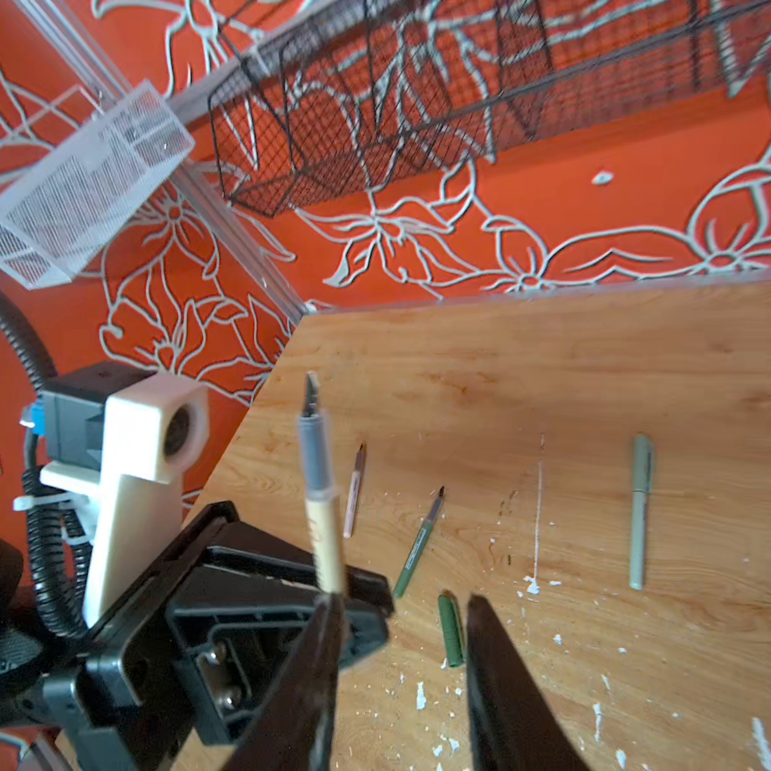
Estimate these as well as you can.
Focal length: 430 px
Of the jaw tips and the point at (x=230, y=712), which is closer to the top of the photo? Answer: the jaw tips
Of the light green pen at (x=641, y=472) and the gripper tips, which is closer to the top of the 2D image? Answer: the light green pen at (x=641, y=472)
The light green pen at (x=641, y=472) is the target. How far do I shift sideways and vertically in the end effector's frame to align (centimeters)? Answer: 23.3 cm right, 17.8 cm down
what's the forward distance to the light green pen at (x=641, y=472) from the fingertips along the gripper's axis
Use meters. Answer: ~0.264 m
